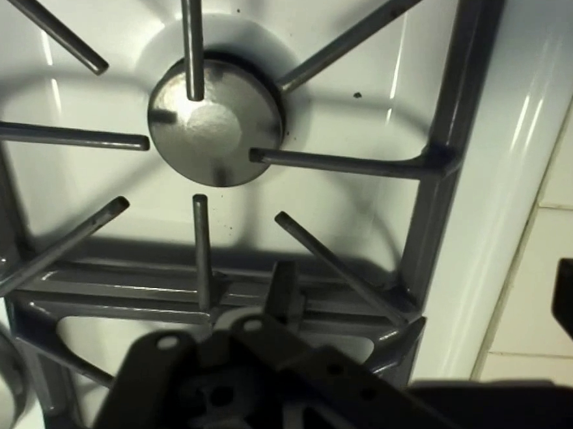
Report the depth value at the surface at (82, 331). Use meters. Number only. 0.359
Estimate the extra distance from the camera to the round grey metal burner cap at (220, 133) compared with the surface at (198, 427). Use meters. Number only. 0.140
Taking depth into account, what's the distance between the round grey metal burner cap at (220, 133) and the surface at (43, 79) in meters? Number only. 0.103
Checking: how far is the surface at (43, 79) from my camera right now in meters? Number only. 0.276
